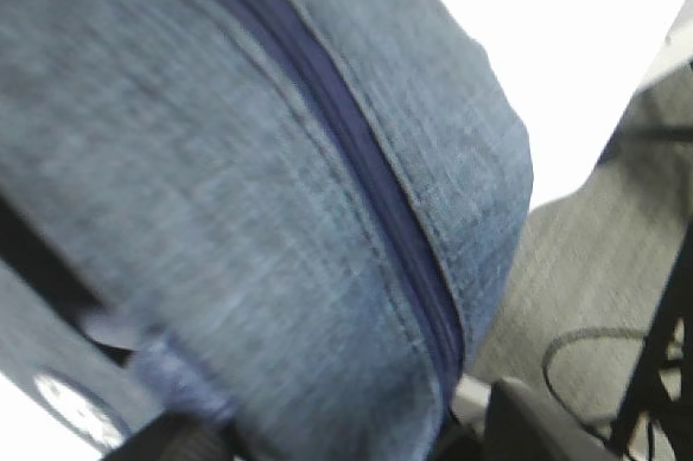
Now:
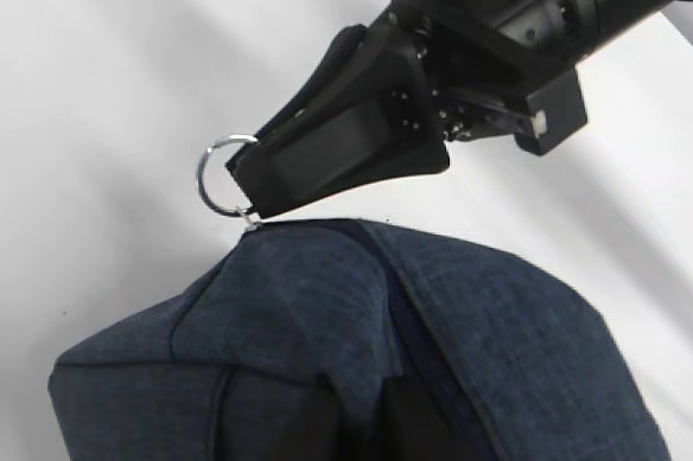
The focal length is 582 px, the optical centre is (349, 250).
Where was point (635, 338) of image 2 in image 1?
[522, 10]
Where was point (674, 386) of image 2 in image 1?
[566, 61]
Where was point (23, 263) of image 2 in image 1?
out of view
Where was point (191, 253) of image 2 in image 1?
out of view
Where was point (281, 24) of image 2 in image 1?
out of view
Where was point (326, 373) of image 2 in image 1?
moved
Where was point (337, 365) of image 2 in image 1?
moved
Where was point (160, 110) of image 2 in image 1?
out of view
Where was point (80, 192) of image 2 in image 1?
out of view
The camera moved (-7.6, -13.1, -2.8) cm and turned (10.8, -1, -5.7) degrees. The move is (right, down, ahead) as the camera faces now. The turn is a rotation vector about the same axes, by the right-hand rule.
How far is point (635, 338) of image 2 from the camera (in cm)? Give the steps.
Match in image 1: (522, 10)
Lens distortion: small
Without the rotation = (522, 10) rotated by (-10.8, 1, 5.7) degrees = (540, 147)
Disparity in y = 147 - 338 = -191 px
Pixels from centre = 147 - 250 = -103 px
Depth = (focal length × move down - pixels from centre × move ahead) / disparity = (582 × (-13.1) - (-103) × (-2.8)) / (-191) = (-7624.2 - 288.4) / (-191) = -7912.6 / (-191) = 41.4 cm
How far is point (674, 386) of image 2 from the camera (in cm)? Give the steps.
Match in image 1: (566, 61)
Lens distortion: small
Without the rotation = (566, 61) rotated by (-10.8, 1, 5.7) degrees = (581, 197)
Disparity in y = 197 - 386 = -189 px
Pixels from centre = 197 - 250 = -53 px
Depth = (focal length × move down - pixels from centre × move ahead) / disparity = (582 × (-13.1) - (-53) × (-2.8)) / (-189) = (-7624.2 - 148.4) / (-189) = -7772.6 / (-189) = 41.1 cm
